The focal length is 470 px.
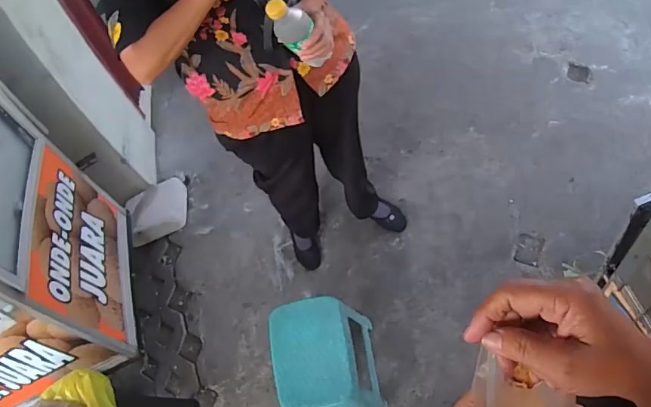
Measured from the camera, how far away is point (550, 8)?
7.274 feet

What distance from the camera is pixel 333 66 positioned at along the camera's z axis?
997mm

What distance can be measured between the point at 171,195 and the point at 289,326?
1046mm

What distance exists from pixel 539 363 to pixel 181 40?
75.1 centimetres

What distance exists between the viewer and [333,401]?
1.147 metres

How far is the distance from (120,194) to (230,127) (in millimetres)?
1080

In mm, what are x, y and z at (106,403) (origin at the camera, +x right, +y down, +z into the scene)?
(-634, 510, 1089)

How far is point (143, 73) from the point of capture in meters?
0.765

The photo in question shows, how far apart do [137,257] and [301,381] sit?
116.3 centimetres

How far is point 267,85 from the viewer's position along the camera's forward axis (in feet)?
3.045

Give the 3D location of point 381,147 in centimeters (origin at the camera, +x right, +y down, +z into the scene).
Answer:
(22.6, -23.1, 190.8)

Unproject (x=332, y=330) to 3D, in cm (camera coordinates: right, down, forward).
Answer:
(1.1, 32.5, 117.9)

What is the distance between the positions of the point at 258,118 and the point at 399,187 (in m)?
0.898

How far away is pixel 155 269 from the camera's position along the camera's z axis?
1.930m

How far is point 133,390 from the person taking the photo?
1.717 meters

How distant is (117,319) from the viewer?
146.1cm

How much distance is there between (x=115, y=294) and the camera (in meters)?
1.504
